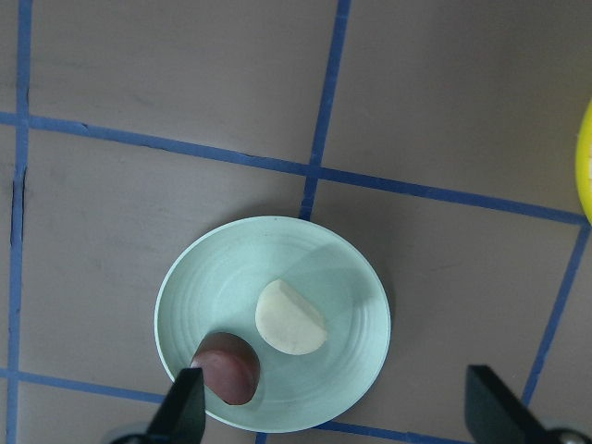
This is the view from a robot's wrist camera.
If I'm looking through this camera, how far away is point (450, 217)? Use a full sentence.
The range from the camera to point (450, 217) is 369 mm.

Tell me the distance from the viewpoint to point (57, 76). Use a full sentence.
Point (57, 76) lies at roughly 342 mm from the camera.

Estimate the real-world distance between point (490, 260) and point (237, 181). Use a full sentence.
Taking depth into account, point (490, 260) and point (237, 181) are 232 mm apart.

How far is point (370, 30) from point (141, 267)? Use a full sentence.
A string stretched from point (370, 30) to point (141, 267) would measure 277 mm.

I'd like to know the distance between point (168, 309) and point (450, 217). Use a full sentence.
The distance from point (168, 309) to point (450, 217) is 256 mm.

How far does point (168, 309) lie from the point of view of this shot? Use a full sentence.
Point (168, 309) sits 371 mm from the camera.

